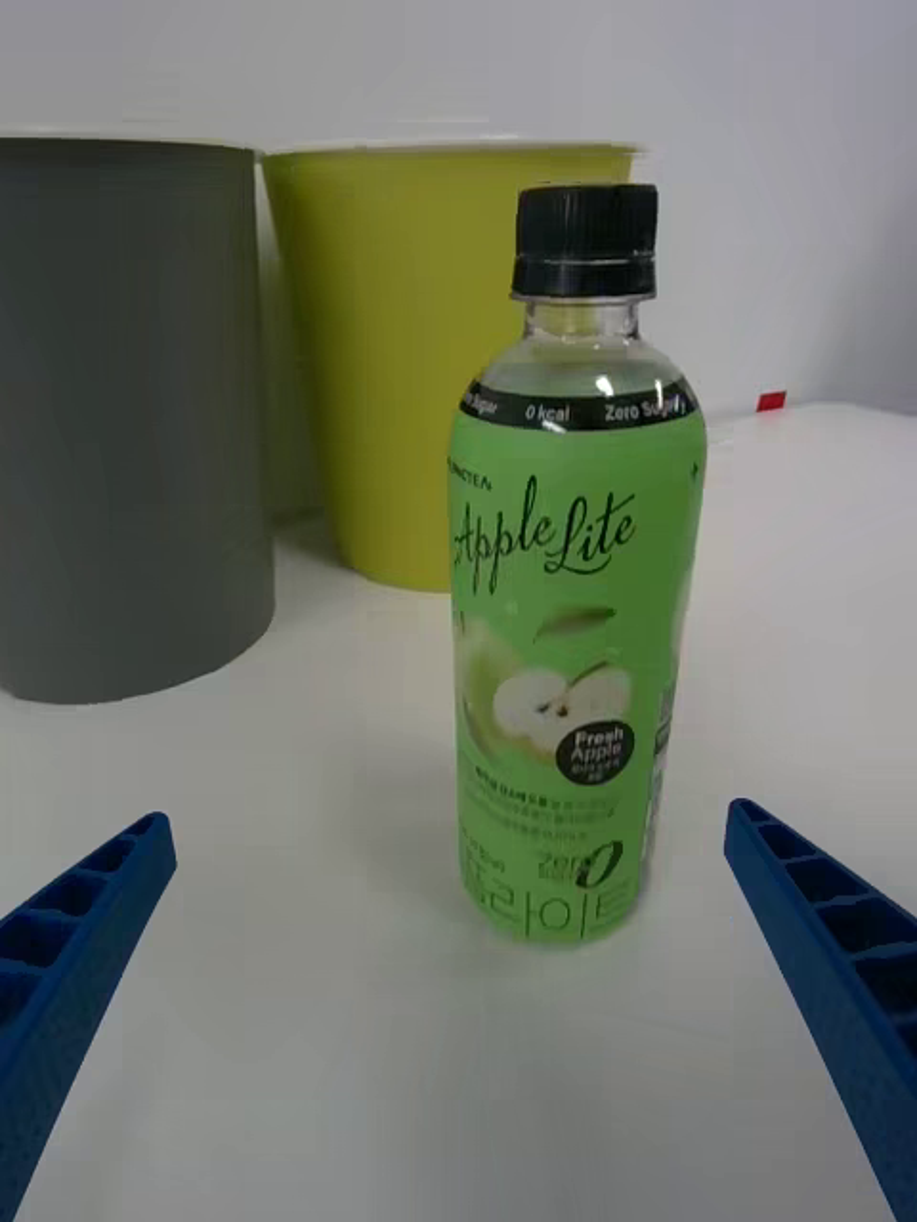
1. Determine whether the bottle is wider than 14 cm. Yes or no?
no
